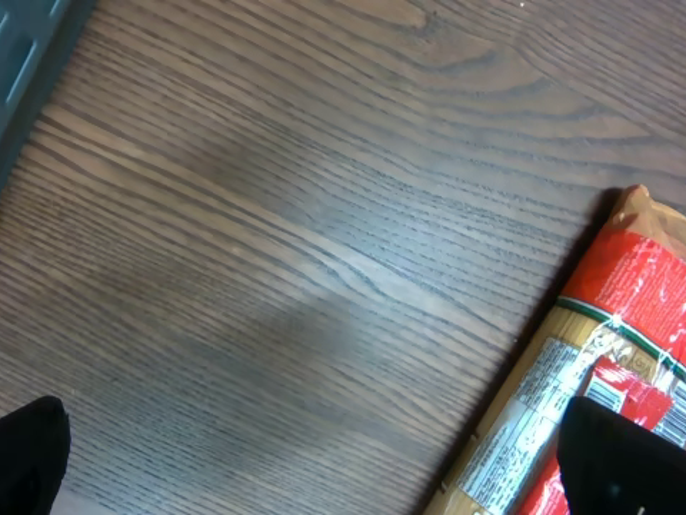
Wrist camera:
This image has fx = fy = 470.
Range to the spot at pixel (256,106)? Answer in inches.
The z-distance from the camera to the spot at pixel (256,106) is 8.6 inches.

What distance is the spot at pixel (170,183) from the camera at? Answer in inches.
The distance between the lens and the spot at pixel (170,183) is 8.4 inches.

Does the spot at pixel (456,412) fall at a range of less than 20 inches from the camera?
Yep

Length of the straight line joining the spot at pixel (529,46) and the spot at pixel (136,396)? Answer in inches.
Measured in 3D, the distance from the spot at pixel (529,46) to the spot at pixel (136,396) is 10.2 inches.

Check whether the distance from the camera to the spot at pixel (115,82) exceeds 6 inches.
Yep

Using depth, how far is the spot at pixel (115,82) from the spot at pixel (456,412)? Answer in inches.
Measured point to point, the spot at pixel (115,82) and the spot at pixel (456,412) are 9.0 inches apart.

